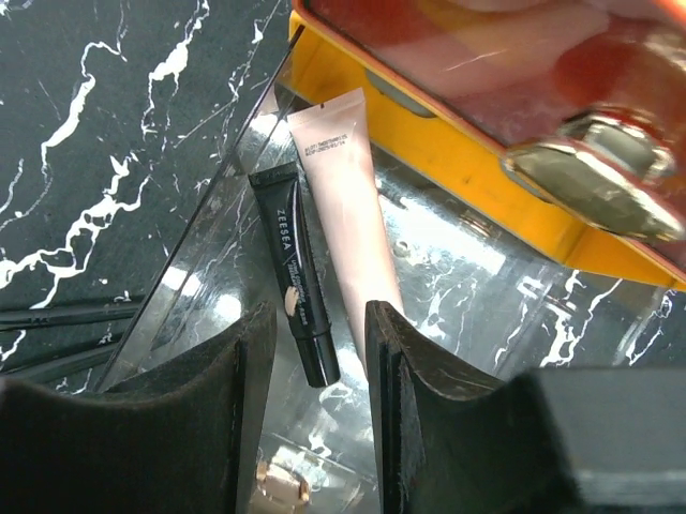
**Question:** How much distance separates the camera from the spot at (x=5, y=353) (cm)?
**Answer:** ~25.4 centimeters.

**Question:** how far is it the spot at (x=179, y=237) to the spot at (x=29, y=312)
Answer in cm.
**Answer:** ~9.7 centimeters.

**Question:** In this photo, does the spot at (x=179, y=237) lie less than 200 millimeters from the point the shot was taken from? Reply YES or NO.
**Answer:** NO.

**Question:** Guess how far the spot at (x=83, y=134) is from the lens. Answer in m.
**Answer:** ~0.246 meters.

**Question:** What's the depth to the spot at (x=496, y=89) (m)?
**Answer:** ~0.100 meters.

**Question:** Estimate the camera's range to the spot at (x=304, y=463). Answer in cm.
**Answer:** ~28.8 centimeters.

